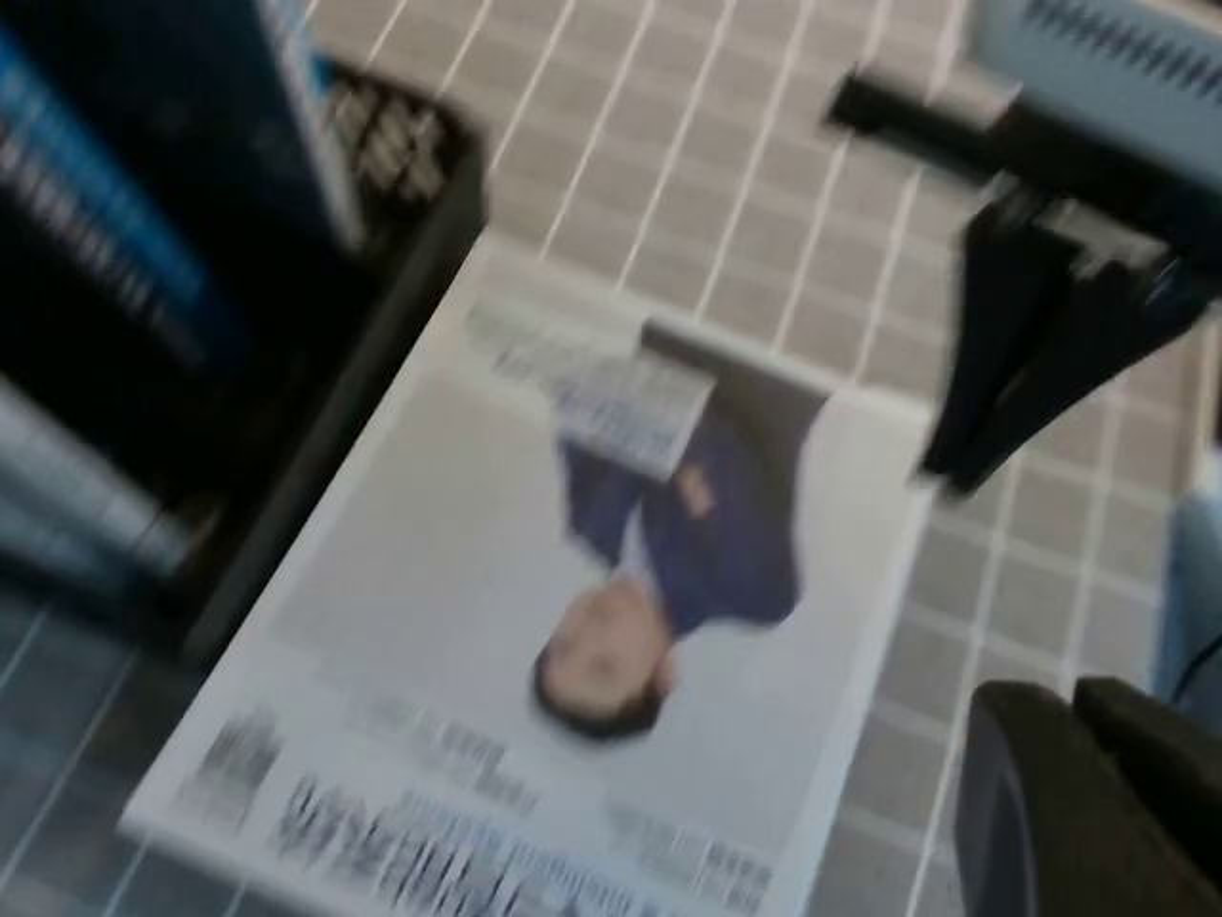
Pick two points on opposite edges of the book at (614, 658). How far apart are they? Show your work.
Real size ~ 23.0 cm
Endpoints: (300, 533), (853, 754)
Size in the image = sqrt((853 - 300)**2 + (754 - 533)**2) = 596 px
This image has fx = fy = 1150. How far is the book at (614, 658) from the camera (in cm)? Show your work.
Distance from the camera = focal length * real size / size in the image = 1150 * 23.0 / 596 = 44.4 cm
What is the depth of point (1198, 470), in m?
0.544
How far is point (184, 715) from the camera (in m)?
0.469
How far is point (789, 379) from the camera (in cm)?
51.1
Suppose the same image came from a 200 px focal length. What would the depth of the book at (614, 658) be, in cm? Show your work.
Distance from the camera = focal length * real size / size in the image = 200 * 23.0 / 596 = 7.7 cm
